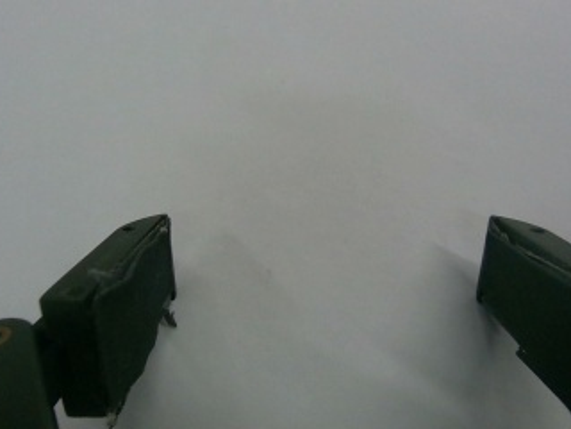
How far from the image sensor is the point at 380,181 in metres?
0.121

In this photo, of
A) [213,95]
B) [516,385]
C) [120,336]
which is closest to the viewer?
[120,336]

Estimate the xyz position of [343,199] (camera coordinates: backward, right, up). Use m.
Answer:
(-0.117, 0.018, 0.005)

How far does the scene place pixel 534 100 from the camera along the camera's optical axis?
13.9cm

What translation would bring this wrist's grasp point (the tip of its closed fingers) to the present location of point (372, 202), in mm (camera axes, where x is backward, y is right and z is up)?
(-5, 15, 10)

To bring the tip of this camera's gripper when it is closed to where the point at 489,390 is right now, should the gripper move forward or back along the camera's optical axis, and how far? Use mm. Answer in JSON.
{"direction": "back", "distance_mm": 20}

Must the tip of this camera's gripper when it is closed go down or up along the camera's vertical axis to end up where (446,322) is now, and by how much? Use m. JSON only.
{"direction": "down", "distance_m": 0.022}

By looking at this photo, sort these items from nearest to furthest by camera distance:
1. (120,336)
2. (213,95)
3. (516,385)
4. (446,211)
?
(120,336) < (516,385) < (446,211) < (213,95)

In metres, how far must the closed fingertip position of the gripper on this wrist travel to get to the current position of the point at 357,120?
0.046

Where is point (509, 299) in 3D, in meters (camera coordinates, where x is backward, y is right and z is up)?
(-0.079, 0.046, -0.017)

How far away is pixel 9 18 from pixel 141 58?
63 millimetres

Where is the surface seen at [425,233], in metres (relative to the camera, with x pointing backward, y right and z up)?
(-0.112, 0.041, -0.005)

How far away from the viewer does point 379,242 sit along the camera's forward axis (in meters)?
0.110

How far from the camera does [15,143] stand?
5.05 inches

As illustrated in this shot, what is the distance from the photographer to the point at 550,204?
11.7 centimetres

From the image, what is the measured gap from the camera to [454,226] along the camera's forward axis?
4.46 inches

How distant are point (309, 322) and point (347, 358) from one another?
0.013m

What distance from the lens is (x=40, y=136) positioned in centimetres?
13.0

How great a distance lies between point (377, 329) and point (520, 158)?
0.077 metres

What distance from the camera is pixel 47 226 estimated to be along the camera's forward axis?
0.373 ft

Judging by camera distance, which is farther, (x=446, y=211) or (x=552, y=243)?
(x=446, y=211)

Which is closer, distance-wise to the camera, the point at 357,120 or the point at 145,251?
the point at 145,251

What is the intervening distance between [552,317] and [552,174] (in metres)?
0.076

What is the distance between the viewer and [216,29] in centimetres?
15.6

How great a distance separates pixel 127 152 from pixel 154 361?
0.067 meters

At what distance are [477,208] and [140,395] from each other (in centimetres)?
10.6

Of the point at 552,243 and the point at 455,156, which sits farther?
the point at 455,156
